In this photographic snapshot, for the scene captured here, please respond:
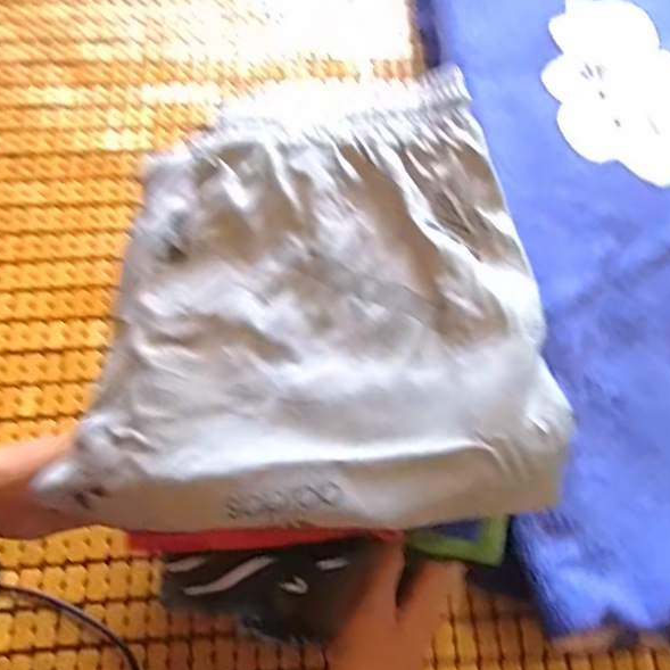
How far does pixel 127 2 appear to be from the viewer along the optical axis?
821mm

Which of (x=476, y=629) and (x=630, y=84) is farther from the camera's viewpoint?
(x=630, y=84)

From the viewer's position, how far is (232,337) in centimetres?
33.7

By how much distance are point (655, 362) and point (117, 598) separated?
510 millimetres

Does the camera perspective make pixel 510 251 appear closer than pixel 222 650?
Yes

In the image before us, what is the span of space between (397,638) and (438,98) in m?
0.327

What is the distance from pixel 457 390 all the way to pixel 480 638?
318 millimetres

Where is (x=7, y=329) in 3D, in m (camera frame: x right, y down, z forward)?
(-0.316, -0.005, 0.632)

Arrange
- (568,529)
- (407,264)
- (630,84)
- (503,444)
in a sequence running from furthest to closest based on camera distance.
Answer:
1. (630,84)
2. (568,529)
3. (407,264)
4. (503,444)

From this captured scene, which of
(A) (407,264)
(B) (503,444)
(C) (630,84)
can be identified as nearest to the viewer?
(B) (503,444)

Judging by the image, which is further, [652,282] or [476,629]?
[652,282]

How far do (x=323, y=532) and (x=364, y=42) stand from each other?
69.6cm

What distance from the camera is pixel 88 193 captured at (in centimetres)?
70.8

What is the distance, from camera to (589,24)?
755mm

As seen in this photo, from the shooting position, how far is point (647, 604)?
1.579 ft

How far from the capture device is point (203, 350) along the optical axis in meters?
0.332

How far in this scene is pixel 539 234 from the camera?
605 mm

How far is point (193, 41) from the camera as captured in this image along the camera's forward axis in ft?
2.659

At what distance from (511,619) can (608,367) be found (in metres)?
0.232

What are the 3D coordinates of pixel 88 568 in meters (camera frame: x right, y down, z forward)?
(-0.210, 0.198, 0.548)

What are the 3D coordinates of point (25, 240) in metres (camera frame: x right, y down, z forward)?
(-0.317, -0.096, 0.676)

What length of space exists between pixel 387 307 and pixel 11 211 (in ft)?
1.702

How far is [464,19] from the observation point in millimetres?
729
